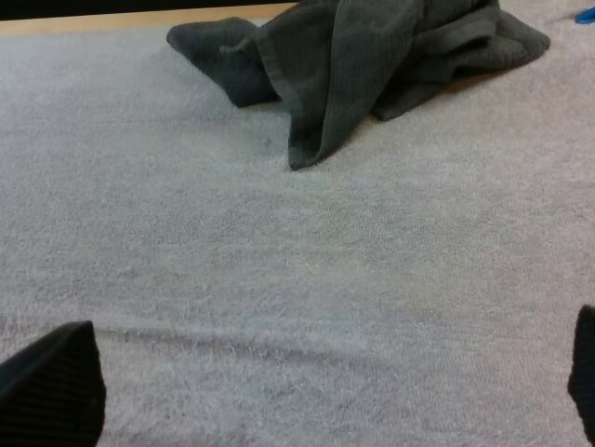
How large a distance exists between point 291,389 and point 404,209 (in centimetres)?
17.0

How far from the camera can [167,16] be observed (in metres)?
0.734

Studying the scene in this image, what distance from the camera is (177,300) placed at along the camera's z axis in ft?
1.370

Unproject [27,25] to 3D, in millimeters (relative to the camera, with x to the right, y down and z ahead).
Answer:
(-381, -285, 785)

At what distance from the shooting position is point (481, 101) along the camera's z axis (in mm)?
517

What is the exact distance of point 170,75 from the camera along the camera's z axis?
63.3 centimetres

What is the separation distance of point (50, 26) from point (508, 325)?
709 mm

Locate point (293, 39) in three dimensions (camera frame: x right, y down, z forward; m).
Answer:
(-0.010, -0.178, 0.527)

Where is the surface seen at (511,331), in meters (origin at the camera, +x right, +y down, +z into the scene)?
(0.130, 0.062, 0.358)

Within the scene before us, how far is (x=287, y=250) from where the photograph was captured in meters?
0.434

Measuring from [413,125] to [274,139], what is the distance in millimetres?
127

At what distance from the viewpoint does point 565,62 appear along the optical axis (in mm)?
534

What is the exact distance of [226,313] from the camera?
40.3cm

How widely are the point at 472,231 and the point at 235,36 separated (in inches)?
12.71

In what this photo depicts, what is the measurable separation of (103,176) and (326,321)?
275 millimetres

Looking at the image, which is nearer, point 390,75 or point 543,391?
point 543,391

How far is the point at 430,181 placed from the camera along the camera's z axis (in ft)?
1.505

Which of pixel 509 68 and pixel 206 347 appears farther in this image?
pixel 509 68

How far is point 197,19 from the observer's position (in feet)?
2.345

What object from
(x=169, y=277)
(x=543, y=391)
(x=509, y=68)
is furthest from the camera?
(x=509, y=68)

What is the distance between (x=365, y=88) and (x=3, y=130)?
396 millimetres

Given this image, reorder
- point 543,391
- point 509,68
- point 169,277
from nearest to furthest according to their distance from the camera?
point 543,391 < point 169,277 < point 509,68

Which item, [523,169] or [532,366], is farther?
[523,169]
